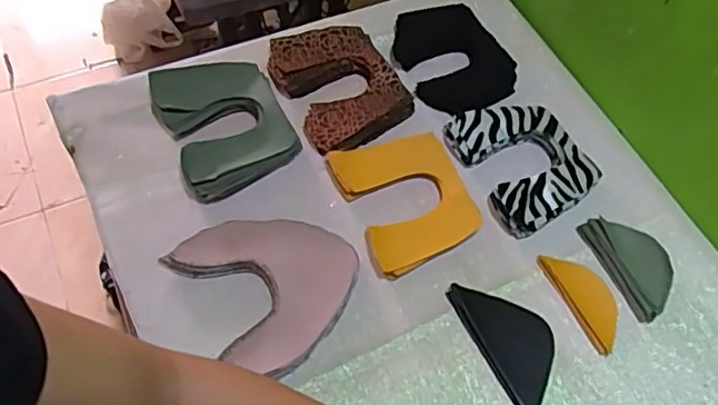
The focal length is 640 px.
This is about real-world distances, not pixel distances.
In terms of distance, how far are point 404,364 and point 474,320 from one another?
0.083 m

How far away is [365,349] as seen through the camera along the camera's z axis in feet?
2.049

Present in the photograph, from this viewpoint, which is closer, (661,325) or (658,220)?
(661,325)

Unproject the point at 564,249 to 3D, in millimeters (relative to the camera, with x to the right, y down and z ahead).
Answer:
(226, 52, 699)

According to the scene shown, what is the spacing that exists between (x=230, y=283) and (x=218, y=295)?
17mm

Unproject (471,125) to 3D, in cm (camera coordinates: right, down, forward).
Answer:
(13.1, -8.9, 73.6)

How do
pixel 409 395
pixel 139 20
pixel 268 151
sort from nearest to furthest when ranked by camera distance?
pixel 409 395
pixel 268 151
pixel 139 20

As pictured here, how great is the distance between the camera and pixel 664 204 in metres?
0.745

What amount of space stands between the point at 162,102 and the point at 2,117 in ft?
3.949

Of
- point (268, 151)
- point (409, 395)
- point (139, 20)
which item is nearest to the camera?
point (409, 395)

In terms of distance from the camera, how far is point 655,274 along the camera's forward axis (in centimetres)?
65.8

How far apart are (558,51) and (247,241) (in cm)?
51.2

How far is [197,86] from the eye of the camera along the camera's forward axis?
0.728 metres

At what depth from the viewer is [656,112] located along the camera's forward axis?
0.724 meters

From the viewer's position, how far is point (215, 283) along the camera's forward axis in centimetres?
65.1

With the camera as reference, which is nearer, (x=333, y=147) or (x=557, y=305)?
(x=557, y=305)

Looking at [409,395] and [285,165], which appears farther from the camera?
[285,165]

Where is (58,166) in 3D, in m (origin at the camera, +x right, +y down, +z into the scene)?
(-0.770, -0.092, 1.627)

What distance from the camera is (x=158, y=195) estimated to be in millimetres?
699

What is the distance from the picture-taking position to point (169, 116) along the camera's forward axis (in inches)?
28.67

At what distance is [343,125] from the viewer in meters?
0.735

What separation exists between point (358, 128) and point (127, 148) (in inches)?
10.57

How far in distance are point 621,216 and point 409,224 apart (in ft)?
0.815
